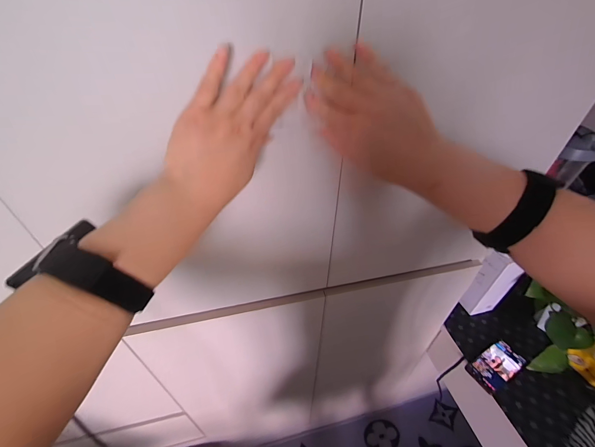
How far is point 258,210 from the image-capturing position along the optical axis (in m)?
0.423

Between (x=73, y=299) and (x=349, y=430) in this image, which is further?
(x=349, y=430)

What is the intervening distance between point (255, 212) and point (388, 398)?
1.178m

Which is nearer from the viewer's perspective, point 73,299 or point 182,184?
point 73,299

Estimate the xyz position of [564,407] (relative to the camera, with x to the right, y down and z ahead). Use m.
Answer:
(0.671, 0.462, 0.653)

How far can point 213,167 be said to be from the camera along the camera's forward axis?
9.33 inches

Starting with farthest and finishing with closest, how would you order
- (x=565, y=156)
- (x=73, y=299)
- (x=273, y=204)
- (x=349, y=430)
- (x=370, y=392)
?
(x=349, y=430), (x=370, y=392), (x=565, y=156), (x=273, y=204), (x=73, y=299)

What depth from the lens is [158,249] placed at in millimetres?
207

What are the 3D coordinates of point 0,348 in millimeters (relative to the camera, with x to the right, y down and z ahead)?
(-166, 70, 145)

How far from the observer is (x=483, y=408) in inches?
27.44

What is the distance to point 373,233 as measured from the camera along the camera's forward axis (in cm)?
47.2

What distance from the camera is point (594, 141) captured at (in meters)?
0.559

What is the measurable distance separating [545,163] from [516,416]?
600 millimetres

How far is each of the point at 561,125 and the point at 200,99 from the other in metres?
0.589

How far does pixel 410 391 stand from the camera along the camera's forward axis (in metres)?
1.076

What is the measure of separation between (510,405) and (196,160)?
905mm

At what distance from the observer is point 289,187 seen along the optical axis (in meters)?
0.398

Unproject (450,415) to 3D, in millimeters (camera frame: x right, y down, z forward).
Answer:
(792, 990, 1341)

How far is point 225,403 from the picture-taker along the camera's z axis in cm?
81.4

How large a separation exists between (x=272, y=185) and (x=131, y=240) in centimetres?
23.3

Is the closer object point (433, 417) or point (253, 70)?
point (253, 70)

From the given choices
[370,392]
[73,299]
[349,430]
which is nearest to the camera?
[73,299]

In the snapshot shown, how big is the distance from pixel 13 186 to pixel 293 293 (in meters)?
0.449
